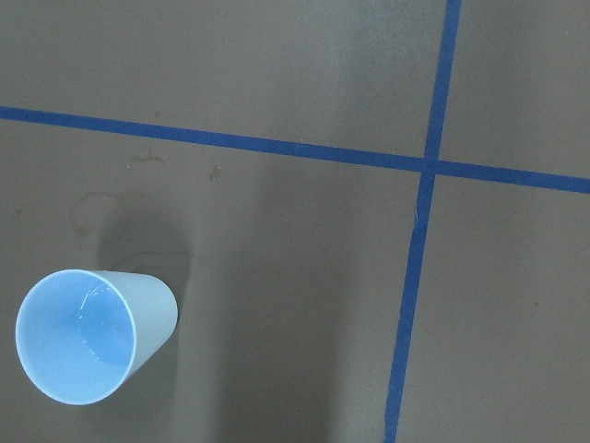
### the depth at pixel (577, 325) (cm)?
Approximately 28.3 centimeters.

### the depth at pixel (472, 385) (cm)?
Approximately 29.1 centimeters.

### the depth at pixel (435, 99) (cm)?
Approximately 29.8 centimeters.

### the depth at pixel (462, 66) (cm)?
Approximately 29.6 centimeters.

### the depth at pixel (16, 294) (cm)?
Approximately 34.0 centimeters.

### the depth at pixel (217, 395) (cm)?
Approximately 31.5 centimeters.

